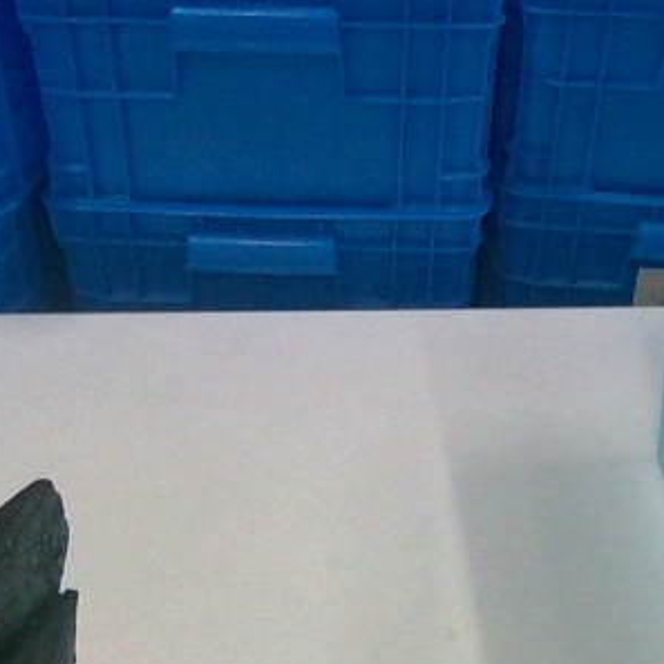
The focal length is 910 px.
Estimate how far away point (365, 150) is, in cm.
60.3
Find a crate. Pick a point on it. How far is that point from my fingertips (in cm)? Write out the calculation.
Where the fingertips would meet: pixel (445, 494), depth ≈ 10.0 cm
Crate: pixel (327, 86), depth ≈ 57.8 cm
Ahead = object depth - fingertip depth = 57.8 - 10.0 = 47.8 cm
Right of the fingertips ≈ -3.4 cm
Down from the fingertips ≈ -15.3 cm
Straight-line distance = √(ahead² + right² + down²) = √(47.8² + (-3.4)² + (-15.3)²) = 50.3 cm
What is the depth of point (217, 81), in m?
0.579
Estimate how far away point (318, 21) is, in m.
0.542
